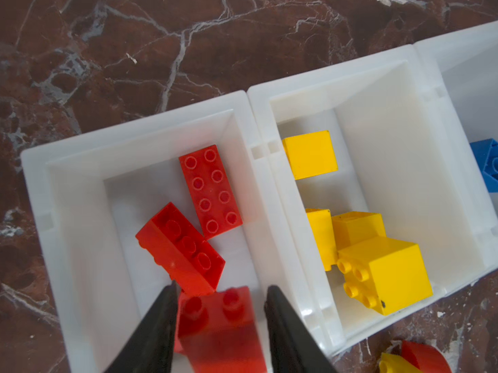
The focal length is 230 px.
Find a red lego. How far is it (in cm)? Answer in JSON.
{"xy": [210, 189], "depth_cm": 17.9}
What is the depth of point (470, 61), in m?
0.21
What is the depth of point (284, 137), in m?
0.21
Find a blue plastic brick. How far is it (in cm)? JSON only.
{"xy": [491, 163], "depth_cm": 19.5}
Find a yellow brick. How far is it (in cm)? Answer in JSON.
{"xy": [309, 150], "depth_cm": 18.1}
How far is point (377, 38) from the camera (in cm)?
24.6
